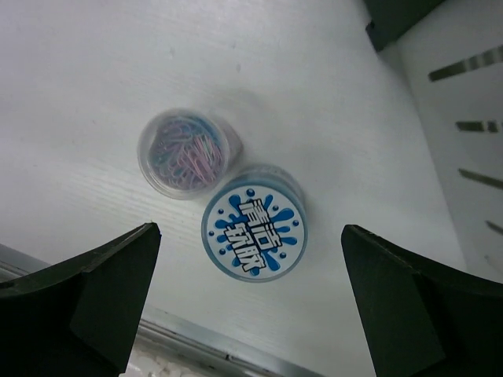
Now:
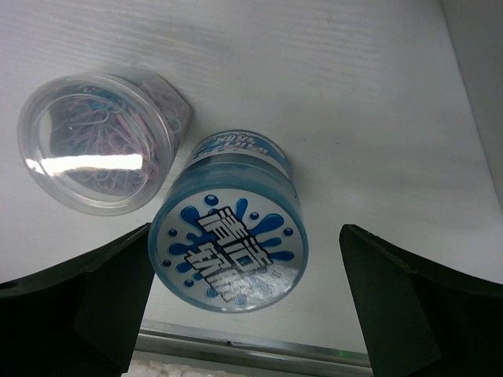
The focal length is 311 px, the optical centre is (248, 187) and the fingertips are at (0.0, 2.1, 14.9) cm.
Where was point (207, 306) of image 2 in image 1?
[230, 273]
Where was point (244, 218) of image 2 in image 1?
[269, 208]
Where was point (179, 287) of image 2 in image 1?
[215, 254]
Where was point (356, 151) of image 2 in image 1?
[352, 194]
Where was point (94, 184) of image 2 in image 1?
[169, 181]
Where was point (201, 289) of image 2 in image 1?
[229, 258]
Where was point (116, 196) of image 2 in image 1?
[183, 190]
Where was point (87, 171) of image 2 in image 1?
[168, 171]
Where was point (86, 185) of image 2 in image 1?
[164, 180]
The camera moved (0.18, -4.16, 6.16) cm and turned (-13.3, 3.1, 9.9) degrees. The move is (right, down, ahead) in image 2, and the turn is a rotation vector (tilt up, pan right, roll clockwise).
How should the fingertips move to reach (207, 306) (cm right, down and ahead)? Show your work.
Same point in image 1: (230, 273)
Lens distortion: small
Corrected for the turn = (230, 273) rotated by (13.3, -3.1, -9.9) degrees = (223, 202)
Shift in y = 202 - 306 = -104 px
Pixels from centre = 202 - 187 = 15 px
Depth = (focal length * move down - pixels from centre * move ahead) / shift = (311 * (-4.16) - 15 * 6.16) / (-104) = (-1293.76 - 92.4) / (-104) = -1386.16 / (-104) = 13.3 cm
Right of the camera = (x - centre x) * depth / focal length = (207 - 248) * 13.3 / 311 = -1.8 cm
Down from the camera = (y - centre y) * depth / focal length = (306 - 187) * 13.3 / 311 = 5.1 cm
Offset = (right, down, depth) - fingertips = (-1.8, 5.1, 13.3) - (0.0, 2.1, 14.9) = (-1.8, 3.0, -1.6) cm
Between the fingers? maybe
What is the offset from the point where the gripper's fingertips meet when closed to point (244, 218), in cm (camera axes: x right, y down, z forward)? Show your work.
Same point in image 1: (269, 208)
Lens distortion: small
Corrected for the turn = (269, 208) rotated by (13.3, -3.1, -9.9) degrees = (249, 133)
Shift in y = 133 - 218 = -85 px
Pixels from centre = 133 - 187 = -54 px
Depth = (focal length * move down - pixels from centre * move ahead) / shift = (311 * (-4.16) - (-54) * 6.16) / (-85) = (-1293.76 - (-332.64)) / (-85) = -961.12 / (-85) = 11.3 cm
Right of the camera = (x - centre x) * depth / focal length = (244 - 248) * 11.3 / 311 = -0.1 cm
Down from the camera = (y - centre y) * depth / focal length = (218 - 187) * 11.3 / 311 = 1.1 cm
Offset = (right, down, depth) - fingertips = (-0.1, 1.1, 11.3) - (0.0, 2.1, 14.9) = (-0.1, -1.0, -3.6) cm
Between the fingers? no
